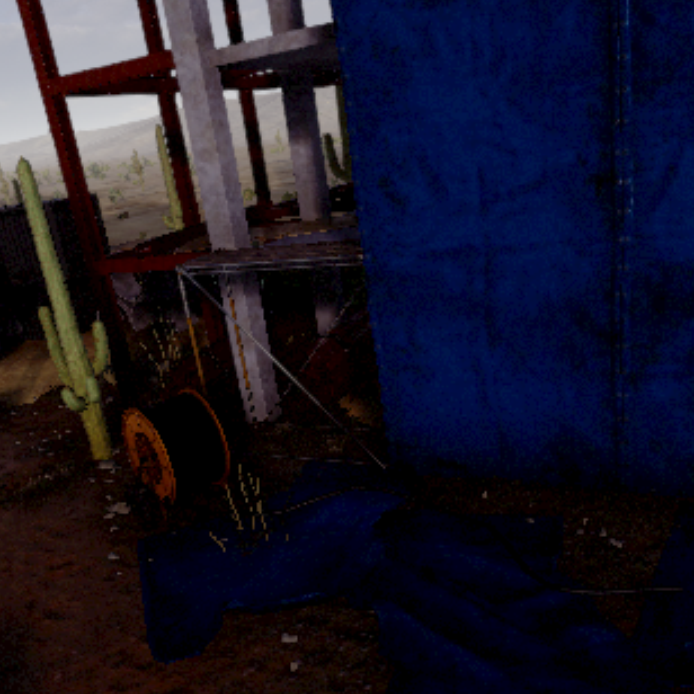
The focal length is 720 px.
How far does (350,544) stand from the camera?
10624 millimetres

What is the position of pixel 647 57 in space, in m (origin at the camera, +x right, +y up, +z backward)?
(3.81, 3.63, -9.60)

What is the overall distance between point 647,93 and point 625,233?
179 centimetres

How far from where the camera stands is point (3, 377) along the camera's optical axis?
22197mm

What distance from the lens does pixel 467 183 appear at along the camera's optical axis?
11.0m

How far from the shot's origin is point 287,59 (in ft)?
50.3

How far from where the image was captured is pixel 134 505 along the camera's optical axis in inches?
490

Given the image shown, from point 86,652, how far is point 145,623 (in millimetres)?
838

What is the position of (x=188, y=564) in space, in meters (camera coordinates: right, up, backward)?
(-2.51, -3.45, -11.05)

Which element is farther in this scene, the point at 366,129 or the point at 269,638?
the point at 366,129

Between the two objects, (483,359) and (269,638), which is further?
(483,359)

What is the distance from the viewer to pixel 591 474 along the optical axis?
11.6 meters

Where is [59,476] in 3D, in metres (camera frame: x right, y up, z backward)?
(-6.00, -2.74, -14.68)

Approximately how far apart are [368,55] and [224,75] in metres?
8.75

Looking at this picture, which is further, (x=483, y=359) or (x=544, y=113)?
(x=483, y=359)

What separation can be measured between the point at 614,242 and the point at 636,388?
2.22 metres

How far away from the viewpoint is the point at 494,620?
865 cm

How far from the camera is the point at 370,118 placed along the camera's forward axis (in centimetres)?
1137

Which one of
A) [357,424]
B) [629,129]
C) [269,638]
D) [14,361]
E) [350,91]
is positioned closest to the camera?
[269,638]

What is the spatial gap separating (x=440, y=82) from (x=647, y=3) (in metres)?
2.77

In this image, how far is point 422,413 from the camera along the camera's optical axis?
12.6 meters

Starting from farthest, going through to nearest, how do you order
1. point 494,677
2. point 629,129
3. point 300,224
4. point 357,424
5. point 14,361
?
point 14,361
point 300,224
point 357,424
point 629,129
point 494,677

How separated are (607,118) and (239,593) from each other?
823 cm
